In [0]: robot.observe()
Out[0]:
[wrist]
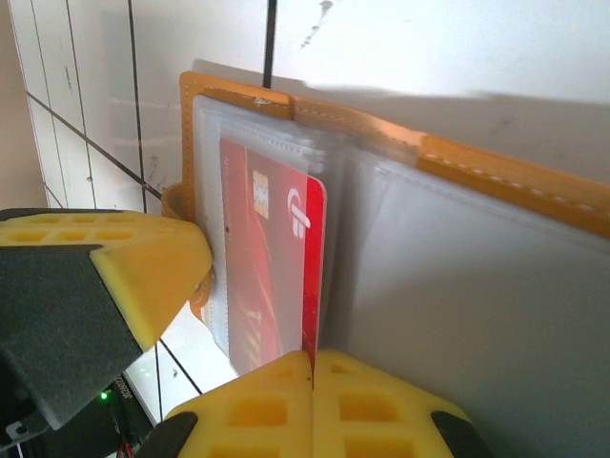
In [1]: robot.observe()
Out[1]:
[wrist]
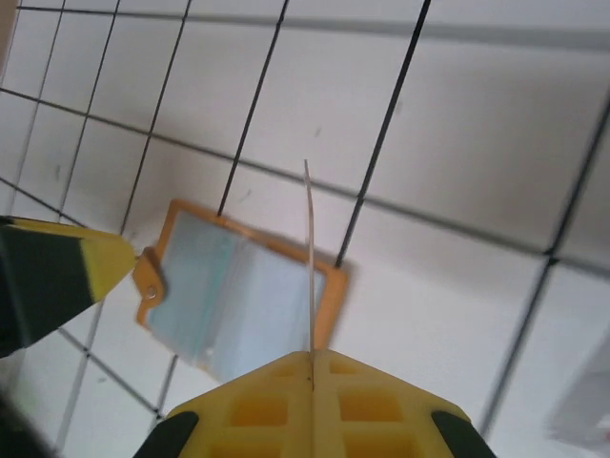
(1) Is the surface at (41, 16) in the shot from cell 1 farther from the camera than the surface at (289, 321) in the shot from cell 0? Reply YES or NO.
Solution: YES
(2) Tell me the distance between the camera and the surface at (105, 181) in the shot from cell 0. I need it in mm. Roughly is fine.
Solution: Approx. 248 millimeters
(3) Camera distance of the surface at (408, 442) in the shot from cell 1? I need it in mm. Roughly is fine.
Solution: Approx. 57 millimeters
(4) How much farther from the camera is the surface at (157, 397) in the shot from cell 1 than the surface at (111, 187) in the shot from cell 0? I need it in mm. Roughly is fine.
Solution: 47 millimeters
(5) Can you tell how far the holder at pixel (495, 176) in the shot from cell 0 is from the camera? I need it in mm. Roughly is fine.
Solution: Approx. 65 millimeters
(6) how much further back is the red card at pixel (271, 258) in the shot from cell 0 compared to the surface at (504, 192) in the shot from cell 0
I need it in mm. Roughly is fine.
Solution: Approx. 37 millimeters
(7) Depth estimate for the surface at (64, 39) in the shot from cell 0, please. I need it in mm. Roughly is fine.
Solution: Approx. 245 millimeters
